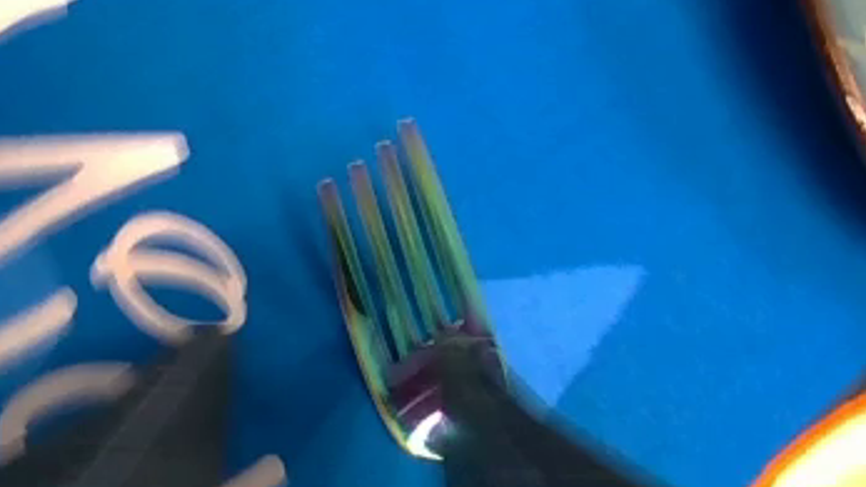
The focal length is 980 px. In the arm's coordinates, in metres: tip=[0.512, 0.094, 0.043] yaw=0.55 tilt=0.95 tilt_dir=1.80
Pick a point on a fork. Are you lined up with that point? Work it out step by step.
Fork: at (430, 305)
Going straight down, the gripper lands at: (326, 350)
Gap right in the picture ~ 0.016 m
Gap up in the picture ~ 0.007 m
Picture right, in the arm's axes = (cos(yaw), sin(yaw)) = (cos(0.55), sin(0.55)) = (0.853, 0.523)
Picture up, in the arm's axes = (-sin(yaw), cos(yaw)) = (-0.523, 0.853)
Move = gap right * picture right + gap up * picture up = 0.016 * (0.853, 0.523) + 0.007 * (-0.523, 0.853) = (0.010, 0.014) m
New position = tip + move = (0.512, 0.094) + (0.010, 0.014) = (0.522, 0.108) m
Length of the move = sqrt(0.010**2 + 0.014**2) = 0.017 m
Lined up (within 0.02 m)? 0.017 < 0.02, so yes
